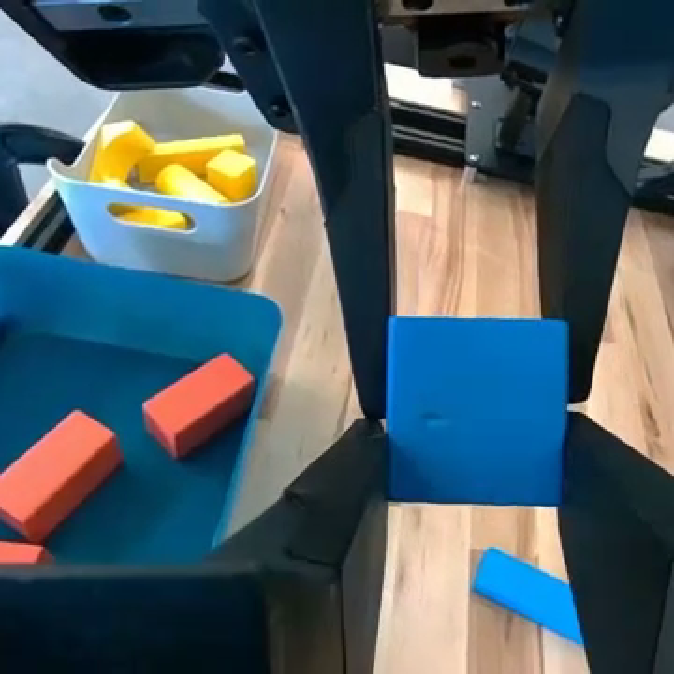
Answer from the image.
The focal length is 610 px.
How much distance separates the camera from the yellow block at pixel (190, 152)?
493 mm
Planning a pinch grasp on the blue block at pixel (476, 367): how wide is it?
28 mm
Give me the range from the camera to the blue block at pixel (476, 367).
97 mm
